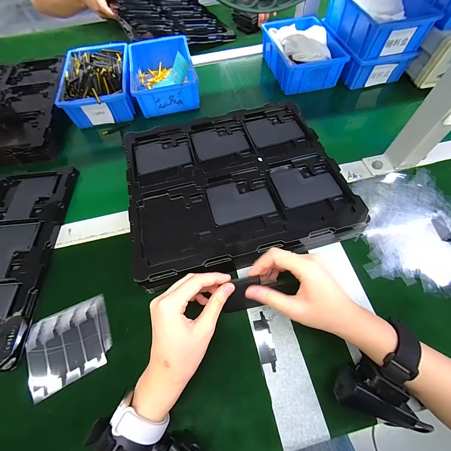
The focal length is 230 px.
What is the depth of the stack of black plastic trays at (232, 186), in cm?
37.4
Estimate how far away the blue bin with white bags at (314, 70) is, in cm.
54.3
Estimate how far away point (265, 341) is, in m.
0.285
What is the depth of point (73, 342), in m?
0.290
